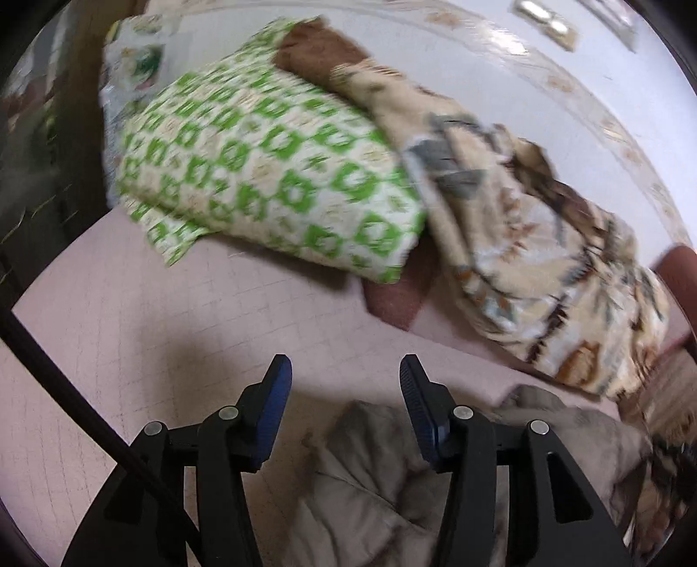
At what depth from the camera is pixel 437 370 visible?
15.34 inches

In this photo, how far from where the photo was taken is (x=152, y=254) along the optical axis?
12.98 inches

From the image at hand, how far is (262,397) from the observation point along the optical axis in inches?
3.26

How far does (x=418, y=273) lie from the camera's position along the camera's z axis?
381 mm

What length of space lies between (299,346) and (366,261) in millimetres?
135

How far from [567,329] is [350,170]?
448mm

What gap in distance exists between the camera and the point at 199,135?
255mm

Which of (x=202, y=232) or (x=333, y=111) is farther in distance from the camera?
(x=202, y=232)

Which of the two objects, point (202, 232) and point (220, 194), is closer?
point (220, 194)

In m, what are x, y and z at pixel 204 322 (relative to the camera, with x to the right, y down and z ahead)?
(-0.176, 0.039, 0.298)

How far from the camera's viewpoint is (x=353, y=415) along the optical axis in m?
0.257

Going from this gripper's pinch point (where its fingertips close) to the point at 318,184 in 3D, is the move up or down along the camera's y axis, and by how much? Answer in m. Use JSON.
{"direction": "up", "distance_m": 0.141}

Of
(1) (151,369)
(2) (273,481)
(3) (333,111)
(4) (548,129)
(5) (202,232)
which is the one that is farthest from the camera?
(4) (548,129)

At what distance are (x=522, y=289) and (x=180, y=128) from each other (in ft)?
1.746

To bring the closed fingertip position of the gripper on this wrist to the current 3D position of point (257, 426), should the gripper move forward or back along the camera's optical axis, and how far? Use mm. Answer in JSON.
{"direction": "back", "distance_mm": 61}

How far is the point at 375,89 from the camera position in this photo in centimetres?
25.1

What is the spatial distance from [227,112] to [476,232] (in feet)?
1.127

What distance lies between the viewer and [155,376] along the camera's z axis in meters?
0.231

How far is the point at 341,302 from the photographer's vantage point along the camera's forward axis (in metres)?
0.404

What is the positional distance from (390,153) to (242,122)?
0.176 metres

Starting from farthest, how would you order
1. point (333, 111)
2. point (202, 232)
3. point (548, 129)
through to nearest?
point (548, 129), point (202, 232), point (333, 111)

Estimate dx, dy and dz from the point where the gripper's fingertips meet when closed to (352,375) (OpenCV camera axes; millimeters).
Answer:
(7, 72, 198)

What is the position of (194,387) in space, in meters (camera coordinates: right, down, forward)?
(-0.165, 0.104, 0.243)

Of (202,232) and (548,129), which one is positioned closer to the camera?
(202,232)

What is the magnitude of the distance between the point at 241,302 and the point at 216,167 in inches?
6.85

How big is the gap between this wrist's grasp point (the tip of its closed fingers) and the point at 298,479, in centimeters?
18.0

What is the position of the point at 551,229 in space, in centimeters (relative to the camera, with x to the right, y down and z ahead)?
(35.1, -10.7, 35.4)
